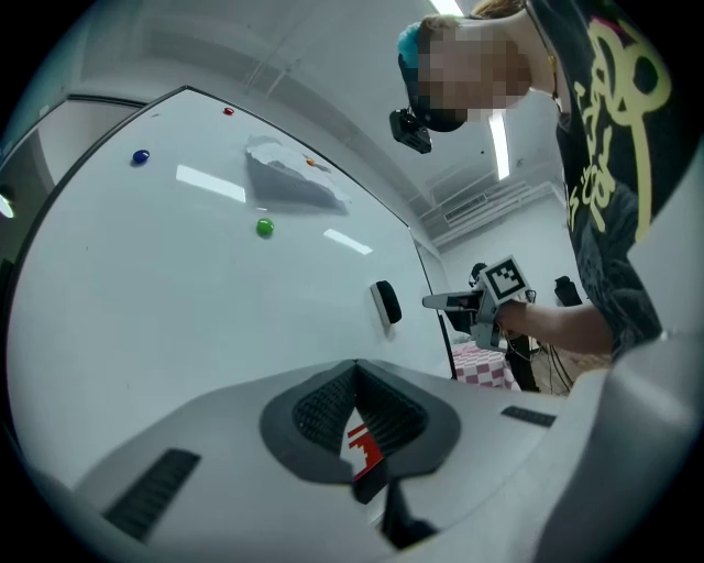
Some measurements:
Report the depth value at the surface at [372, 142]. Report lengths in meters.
2.092 meters
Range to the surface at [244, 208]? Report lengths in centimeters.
23.8 centimeters
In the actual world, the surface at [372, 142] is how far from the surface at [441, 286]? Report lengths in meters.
2.850 meters
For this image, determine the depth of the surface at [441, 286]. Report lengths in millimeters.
3102 millimeters
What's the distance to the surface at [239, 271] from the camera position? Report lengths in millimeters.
202 millimeters
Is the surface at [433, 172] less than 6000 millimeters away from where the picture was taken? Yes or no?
Yes
